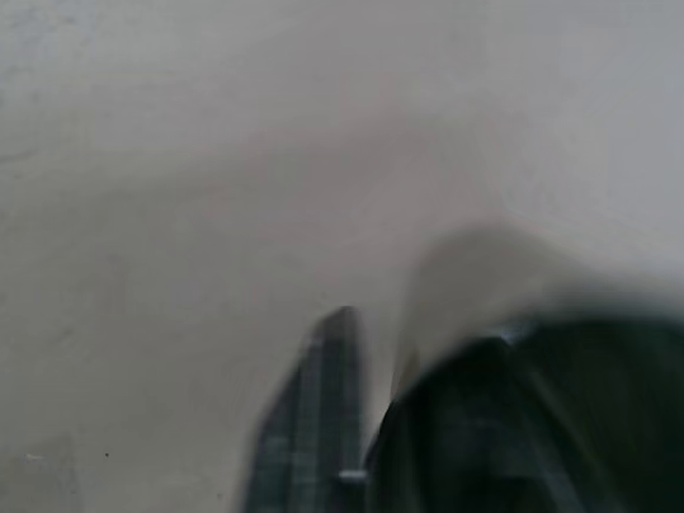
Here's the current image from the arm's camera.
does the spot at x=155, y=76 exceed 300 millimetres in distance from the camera No.
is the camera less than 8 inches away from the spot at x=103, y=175 Yes.
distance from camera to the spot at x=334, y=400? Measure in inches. Approximately 2.5 inches.
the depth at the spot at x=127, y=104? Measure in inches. Approximately 5.4 inches.
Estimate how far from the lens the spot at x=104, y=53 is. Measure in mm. Approximately 139 millimetres.
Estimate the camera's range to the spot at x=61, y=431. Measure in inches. Approximately 4.2 inches.
